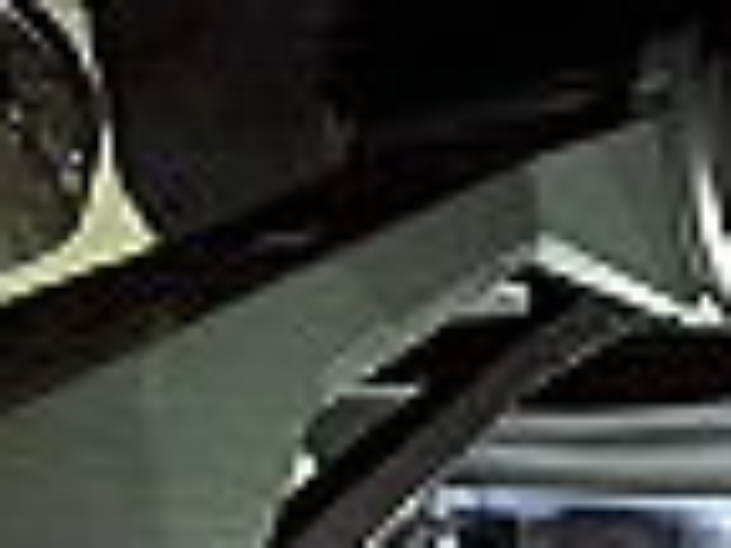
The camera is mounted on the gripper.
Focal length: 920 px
Estimate the distance between the camera and pixel (208, 45).
Answer:
Roughly 56.8 cm.
What is the depth separation between pixel (76, 167) and pixel (147, 167), the farther of the two?
Answer:
Roughly 13.0 cm.
How far off is pixel (137, 492) from whoever took this picture?
Answer:
Roughly 15.4 cm.
I need to know which of pixel (65, 208) and pixel (644, 289) is farther from the camera.
Answer:
Pixel (65, 208).
What is the distance between the camera and pixel (695, 208)?
Answer:
Roughly 33.3 cm.
